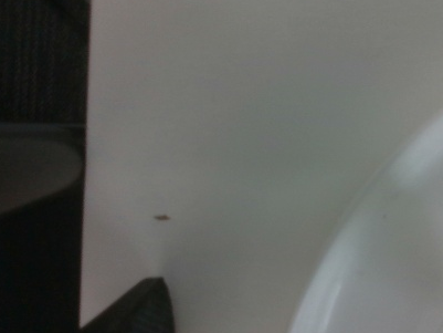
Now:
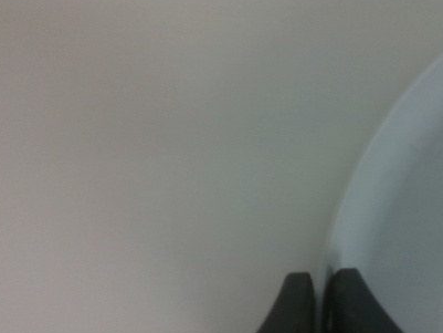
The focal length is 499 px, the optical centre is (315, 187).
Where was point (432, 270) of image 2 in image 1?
out of view
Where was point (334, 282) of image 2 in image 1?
on the gripper
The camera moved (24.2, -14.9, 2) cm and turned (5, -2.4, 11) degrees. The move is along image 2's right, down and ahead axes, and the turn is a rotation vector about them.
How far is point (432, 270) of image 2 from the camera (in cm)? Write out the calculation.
Same point in image 1: out of view, so can't triangulate
Depth by eye ≈ 13.2 cm
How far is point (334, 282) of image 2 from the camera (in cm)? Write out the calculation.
Same point in image 1: it moves with the camera, so can't triangulate
Depth by eye ≈ 11.0 cm
